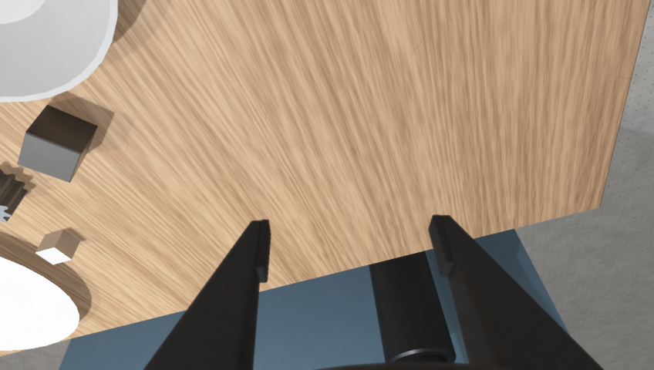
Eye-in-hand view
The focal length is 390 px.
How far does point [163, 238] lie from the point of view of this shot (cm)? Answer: Approx. 31.5 cm
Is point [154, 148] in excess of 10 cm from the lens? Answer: Yes
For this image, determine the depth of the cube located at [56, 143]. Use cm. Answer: Approx. 21.1 cm
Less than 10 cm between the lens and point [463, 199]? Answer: No
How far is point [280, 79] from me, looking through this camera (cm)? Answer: Approx. 22.2 cm
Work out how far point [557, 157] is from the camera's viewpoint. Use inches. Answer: Approx. 11.1 in
